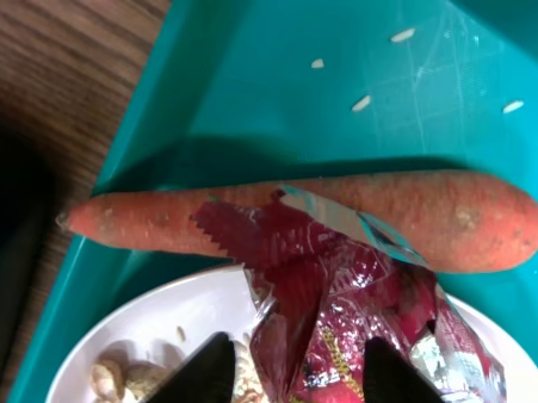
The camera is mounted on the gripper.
Fill the blank with left or right so the sentence is incorrect for the camera view: 'The gripper is not to the ___ of the carrot at (x=468, y=218).'
Left.

Sorting by position in the frame with the lowest in the image listed first, which of the red crinkled wrapper at (x=345, y=296) or the carrot at (x=468, y=218) comes first?
The red crinkled wrapper.

Which is nearer to bumping into the bottom border of the picture: the carrot at (x=468, y=218) or the red crinkled wrapper at (x=345, y=296)?
The red crinkled wrapper.

To line up the gripper with the carrot at (x=468, y=218), which way, left or right, should the gripper be moved in the camera's view?
Right.

